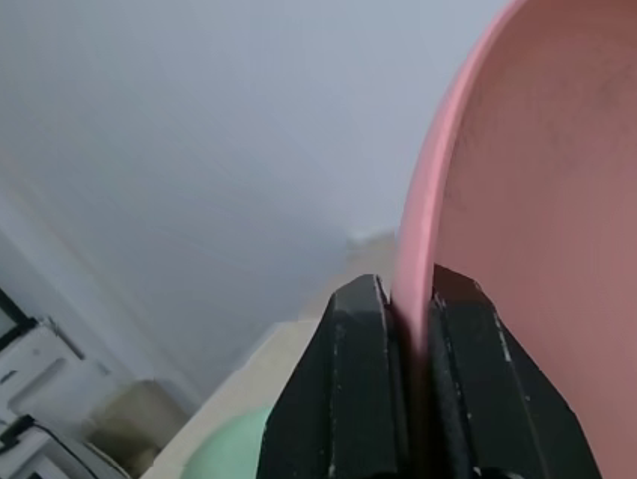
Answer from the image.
The z-distance from the camera to the point at (496, 213) is 0.123 meters.
The distance separating the point at (595, 103) and the point at (551, 220) is roughly 0.037 meters.
Comparing the point at (551, 220) and the point at (310, 77), the more distant object is the point at (310, 77).
